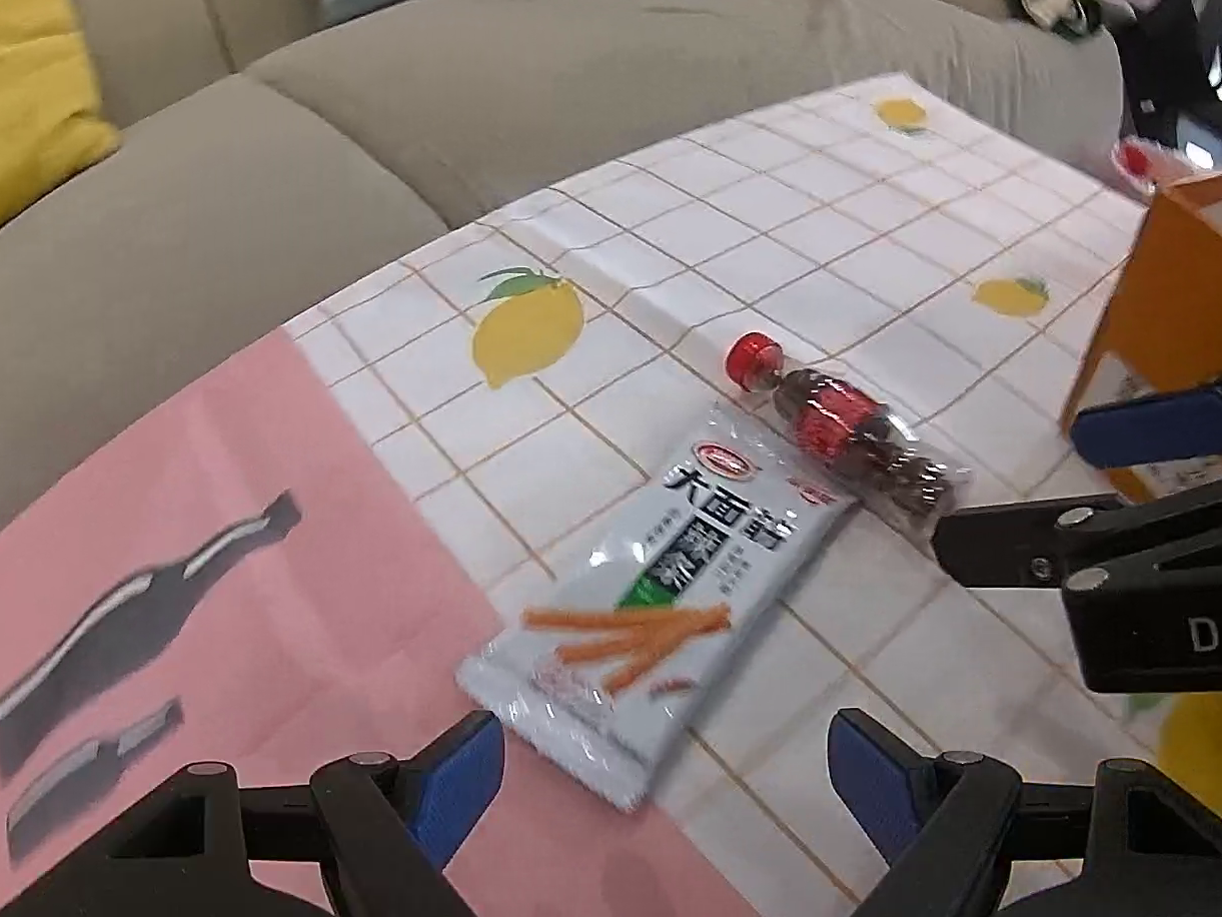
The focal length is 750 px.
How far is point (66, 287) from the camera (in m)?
0.368
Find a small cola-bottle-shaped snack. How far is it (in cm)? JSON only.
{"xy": [848, 430], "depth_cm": 23.8}
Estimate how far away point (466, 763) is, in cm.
11.7
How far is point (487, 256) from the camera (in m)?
0.344
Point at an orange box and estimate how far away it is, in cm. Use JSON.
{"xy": [1220, 241], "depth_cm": 16.3}
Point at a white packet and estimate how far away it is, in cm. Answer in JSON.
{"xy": [703, 549], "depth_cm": 23.1}
